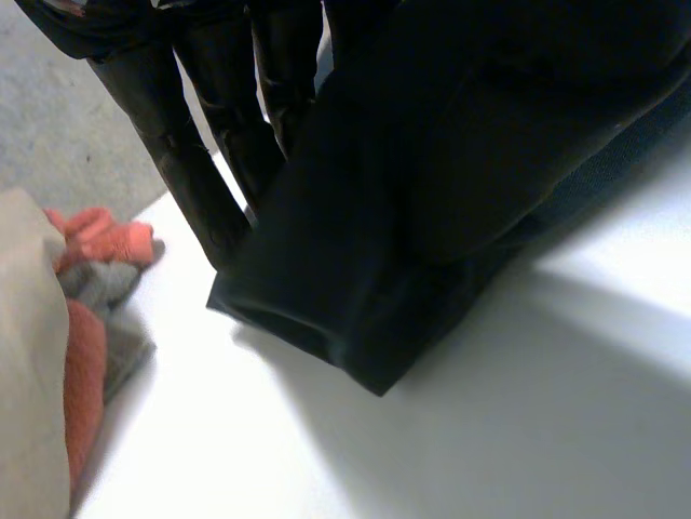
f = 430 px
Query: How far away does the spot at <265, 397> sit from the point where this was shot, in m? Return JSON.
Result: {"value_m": 0.159}
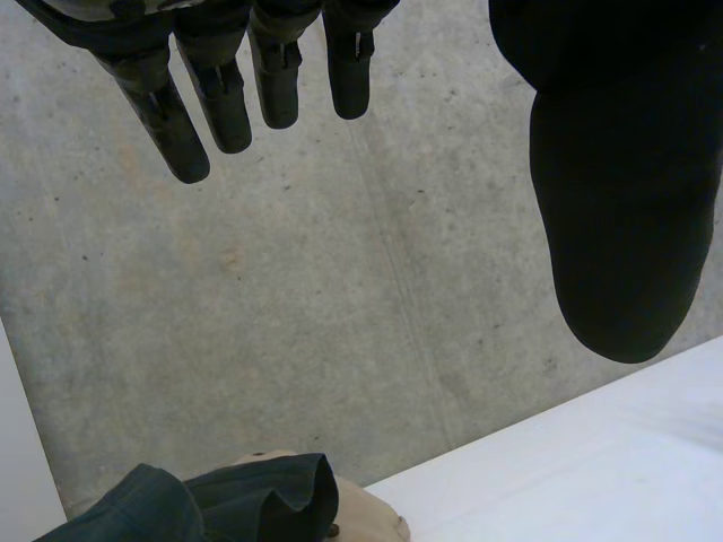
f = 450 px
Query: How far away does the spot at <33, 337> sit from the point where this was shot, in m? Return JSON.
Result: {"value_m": 0.621}
